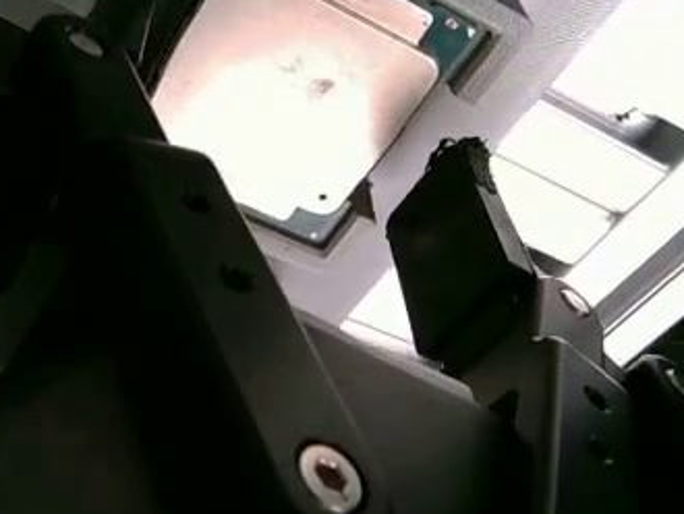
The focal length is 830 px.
Not the pixel distance, the real one: how far is the surface at (52, 251) from the surface at (401, 218), in mm?
Answer: Around 74 millimeters.
Which is nearest the camera out of the surface at (529, 475) and the surface at (268, 436)?
Answer: The surface at (268, 436).
If you measured straight from the surface at (150, 38) to the surface at (268, 436) with a ruler, what would you get, in mm?
Answer: Around 91 millimeters.
Which one is farther, camera-wise: the surface at (372, 90) or the surface at (52, 251)?
Answer: The surface at (372, 90).
What's the as-the-crow-flies distance from the surface at (529, 475) to the surface at (668, 229), in mm?
Answer: Around 126 millimeters.
Check whether the distance from the camera to the surface at (150, 38) exceeds 200 millimeters. (Y/N)
Answer: N.
In terms of depth, which comes first from the camera: the surface at (668, 229) or the surface at (401, 218)?
Answer: The surface at (401, 218).
